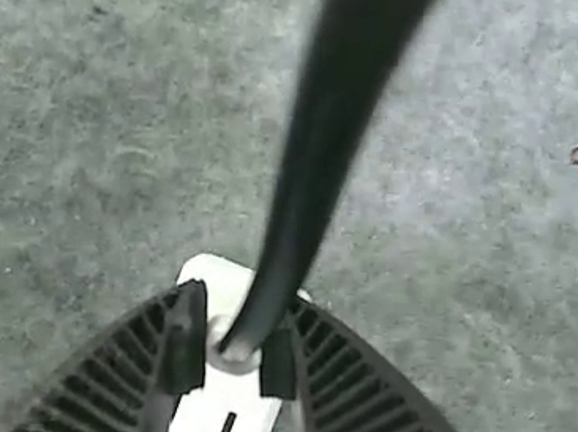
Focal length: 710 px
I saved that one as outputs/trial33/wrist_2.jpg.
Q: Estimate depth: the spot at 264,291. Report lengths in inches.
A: roughly 4.9 in
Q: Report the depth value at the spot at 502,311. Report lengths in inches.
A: roughly 6.5 in
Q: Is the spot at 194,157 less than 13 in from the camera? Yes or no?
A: yes
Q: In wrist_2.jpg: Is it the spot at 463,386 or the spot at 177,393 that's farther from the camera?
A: the spot at 463,386
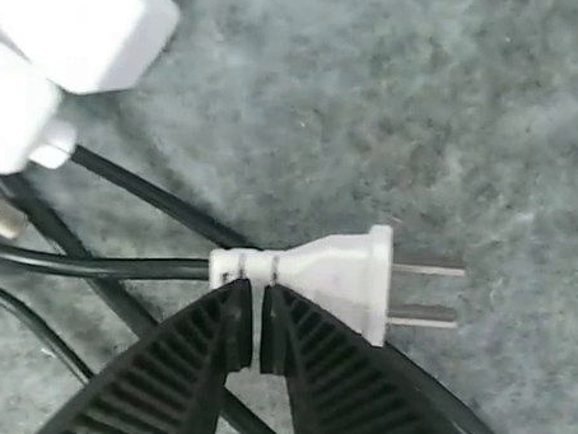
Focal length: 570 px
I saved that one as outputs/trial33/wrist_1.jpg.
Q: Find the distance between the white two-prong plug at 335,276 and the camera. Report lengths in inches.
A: roughly 4.7 in
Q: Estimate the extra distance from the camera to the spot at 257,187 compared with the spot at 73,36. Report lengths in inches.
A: roughly 1.3 in
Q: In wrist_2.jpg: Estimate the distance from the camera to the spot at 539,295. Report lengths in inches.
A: roughly 6.5 in
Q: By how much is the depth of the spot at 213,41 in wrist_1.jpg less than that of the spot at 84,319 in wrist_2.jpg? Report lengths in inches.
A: 1.9 in
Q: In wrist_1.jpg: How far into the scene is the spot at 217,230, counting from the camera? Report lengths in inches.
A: roughly 5.1 in
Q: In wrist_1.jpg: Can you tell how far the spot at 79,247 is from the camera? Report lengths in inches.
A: roughly 5.3 in
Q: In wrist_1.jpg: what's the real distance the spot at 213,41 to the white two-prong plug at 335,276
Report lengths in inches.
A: roughly 2.2 in
